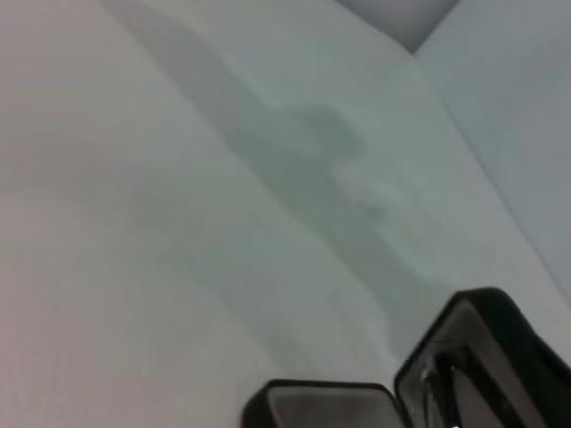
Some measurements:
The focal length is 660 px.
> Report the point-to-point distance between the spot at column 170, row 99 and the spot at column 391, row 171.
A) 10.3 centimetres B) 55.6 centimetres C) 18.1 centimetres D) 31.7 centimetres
C) 18.1 centimetres
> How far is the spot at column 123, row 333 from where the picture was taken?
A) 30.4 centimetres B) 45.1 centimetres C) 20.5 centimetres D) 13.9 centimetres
C) 20.5 centimetres
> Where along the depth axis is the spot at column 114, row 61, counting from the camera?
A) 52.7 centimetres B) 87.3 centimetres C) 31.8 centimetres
C) 31.8 centimetres
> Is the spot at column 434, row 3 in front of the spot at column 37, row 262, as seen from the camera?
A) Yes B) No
B) No
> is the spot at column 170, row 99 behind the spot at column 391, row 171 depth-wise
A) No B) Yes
A) No
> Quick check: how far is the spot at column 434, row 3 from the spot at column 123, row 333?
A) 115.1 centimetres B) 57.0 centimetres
B) 57.0 centimetres
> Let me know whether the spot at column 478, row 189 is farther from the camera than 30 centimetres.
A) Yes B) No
A) Yes
